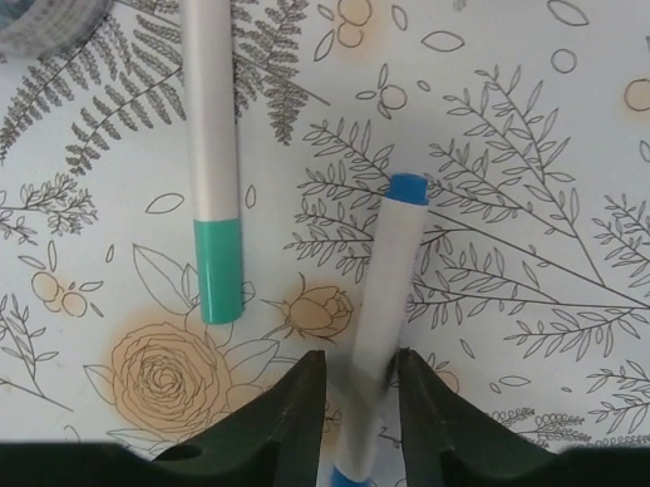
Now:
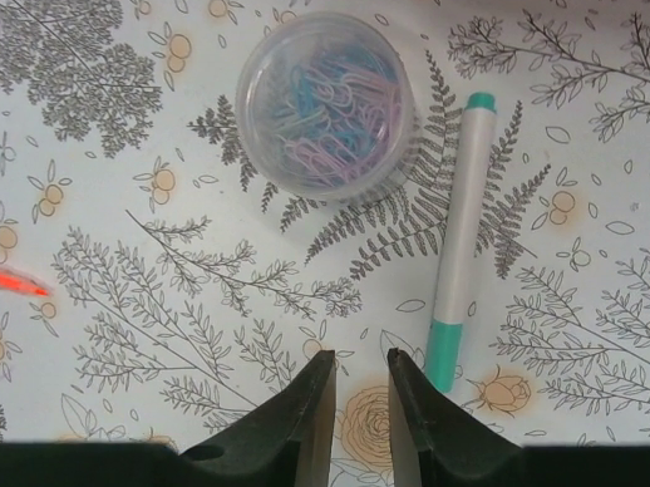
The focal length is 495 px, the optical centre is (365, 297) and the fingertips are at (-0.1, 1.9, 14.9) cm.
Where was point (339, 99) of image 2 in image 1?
out of view
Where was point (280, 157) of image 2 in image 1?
out of view
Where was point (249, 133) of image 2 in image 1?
out of view
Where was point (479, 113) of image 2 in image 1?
out of view
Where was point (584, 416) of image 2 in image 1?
[428, 329]
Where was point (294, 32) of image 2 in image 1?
out of view
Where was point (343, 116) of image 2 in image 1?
out of view
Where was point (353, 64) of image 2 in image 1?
out of view
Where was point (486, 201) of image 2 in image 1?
[239, 23]
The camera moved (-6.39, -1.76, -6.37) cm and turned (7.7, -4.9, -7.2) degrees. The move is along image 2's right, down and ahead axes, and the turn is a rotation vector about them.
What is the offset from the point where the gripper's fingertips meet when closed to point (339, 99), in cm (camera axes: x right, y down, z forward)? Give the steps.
Same point in image 1: out of view, so can't triangulate
Depth ≈ 16.9 cm
Right of the camera = (x - centre x) × depth / focal length = (339 - 365) × 16.9 / 495 = -0.9 cm
Down from the camera = (y - centre y) × depth / focal length = (99 - 297) × 16.9 / 495 = -6.8 cm
Offset = (right, down, depth) - fingertips = (-0.9, -6.8, 16.9) - (-0.1, 1.9, 14.9) = (-0.8, -8.7, 2.0) cm
Between the fingers? no
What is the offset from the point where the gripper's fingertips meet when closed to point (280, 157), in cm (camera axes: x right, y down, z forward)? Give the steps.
Same point in image 1: out of view, so can't triangulate
Depth ≈ 16.7 cm
Right of the camera = (x - centre x) × depth / focal length = (280 - 365) × 16.7 / 495 = -2.9 cm
Down from the camera = (y - centre y) × depth / focal length = (157 - 297) × 16.7 / 495 = -4.7 cm
Offset = (right, down, depth) - fingertips = (-2.9, -4.7, 16.7) - (-0.1, 1.9, 14.9) = (-2.8, -6.6, 1.8) cm
Between the fingers? no
